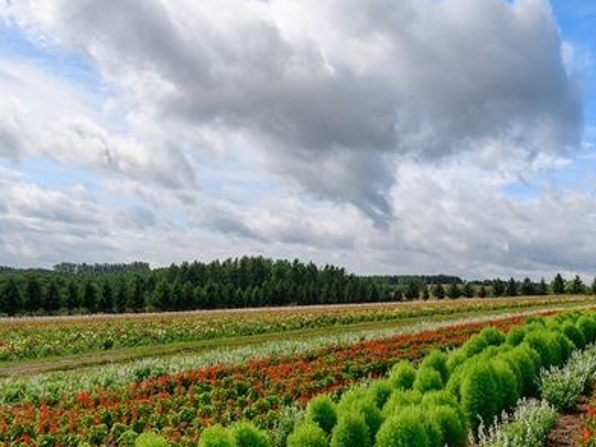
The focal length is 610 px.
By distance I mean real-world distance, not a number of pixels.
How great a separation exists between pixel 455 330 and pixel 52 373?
66.2ft

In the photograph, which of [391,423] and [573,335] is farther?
[573,335]

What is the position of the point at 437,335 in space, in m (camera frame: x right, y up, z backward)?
(6.98, -5.68, -30.27)

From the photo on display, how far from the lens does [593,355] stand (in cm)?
2205

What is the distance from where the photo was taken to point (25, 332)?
37.0 metres

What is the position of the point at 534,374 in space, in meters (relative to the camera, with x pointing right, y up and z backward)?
(6.66, -4.30, -16.92)

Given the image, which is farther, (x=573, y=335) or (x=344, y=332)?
(x=344, y=332)

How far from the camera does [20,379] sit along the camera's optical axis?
2048cm

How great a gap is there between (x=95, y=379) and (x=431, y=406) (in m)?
13.2

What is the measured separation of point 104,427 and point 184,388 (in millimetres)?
4983

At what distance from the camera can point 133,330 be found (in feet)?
128

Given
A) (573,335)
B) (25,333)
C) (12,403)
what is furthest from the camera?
(25,333)

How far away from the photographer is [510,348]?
1812 cm

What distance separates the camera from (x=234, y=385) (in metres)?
18.1

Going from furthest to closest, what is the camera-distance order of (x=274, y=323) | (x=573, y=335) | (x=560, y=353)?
1. (x=274, y=323)
2. (x=573, y=335)
3. (x=560, y=353)

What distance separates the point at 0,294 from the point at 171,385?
67.0m

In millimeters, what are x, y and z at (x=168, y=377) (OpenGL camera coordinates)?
(-4173, -5007, -19390)

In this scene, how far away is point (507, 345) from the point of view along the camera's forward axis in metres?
18.9

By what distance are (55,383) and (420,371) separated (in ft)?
37.8

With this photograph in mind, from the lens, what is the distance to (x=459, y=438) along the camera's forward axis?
420 inches

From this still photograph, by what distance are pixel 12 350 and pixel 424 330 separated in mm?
22223

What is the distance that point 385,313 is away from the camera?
52502 mm

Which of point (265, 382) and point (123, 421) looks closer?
point (123, 421)
